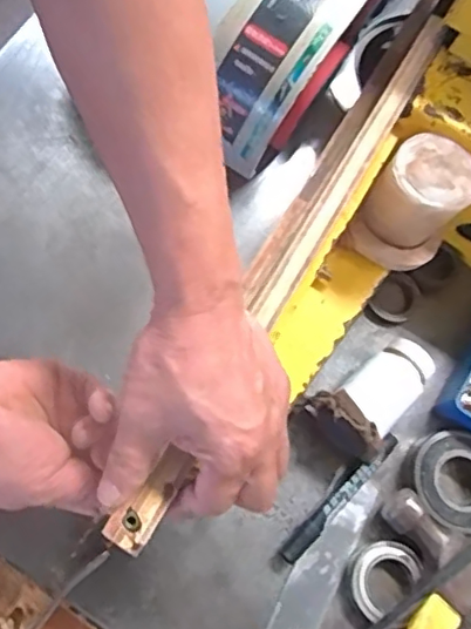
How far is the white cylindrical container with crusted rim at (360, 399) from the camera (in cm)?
51.6
